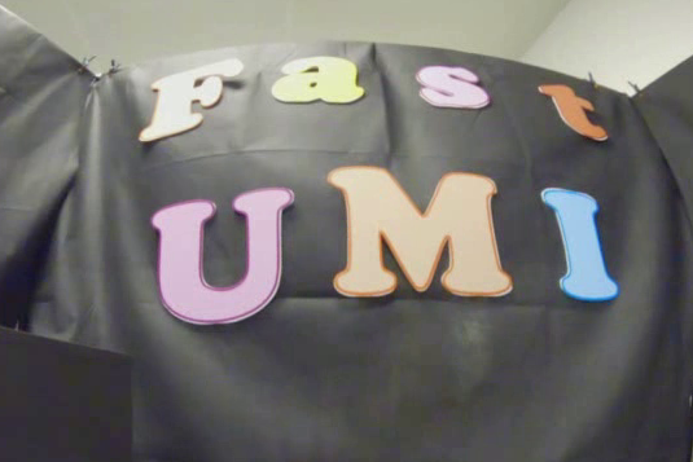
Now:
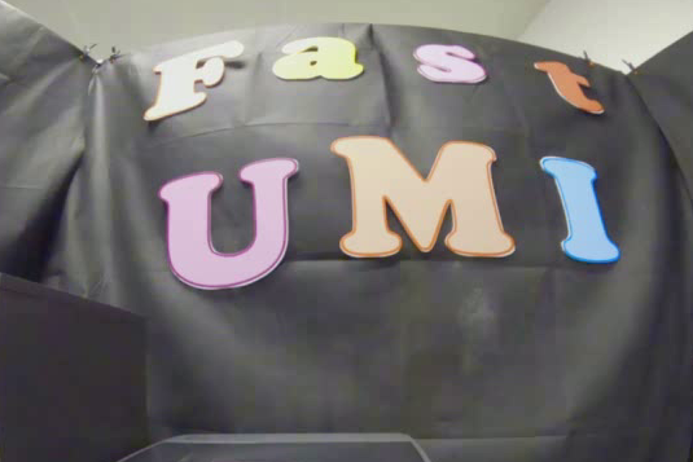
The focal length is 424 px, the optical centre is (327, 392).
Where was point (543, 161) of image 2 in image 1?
[544, 193]
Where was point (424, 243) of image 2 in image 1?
[419, 282]
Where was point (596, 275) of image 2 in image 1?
[593, 313]
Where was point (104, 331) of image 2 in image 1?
[89, 374]
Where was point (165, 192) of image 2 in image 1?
[157, 219]
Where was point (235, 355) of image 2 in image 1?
[224, 391]
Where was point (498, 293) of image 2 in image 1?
[493, 333]
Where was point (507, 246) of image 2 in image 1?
[504, 285]
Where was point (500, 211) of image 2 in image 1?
[498, 247]
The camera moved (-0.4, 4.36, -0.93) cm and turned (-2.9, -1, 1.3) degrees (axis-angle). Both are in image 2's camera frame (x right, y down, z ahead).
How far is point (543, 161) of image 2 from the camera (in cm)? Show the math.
Match in image 1: (544, 193)
Lens distortion: too large to triangulate
Depth ≈ 67.9 cm
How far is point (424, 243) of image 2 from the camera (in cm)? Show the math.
Match in image 1: (419, 282)
Lens distortion: too large to triangulate
Depth ≈ 70.4 cm
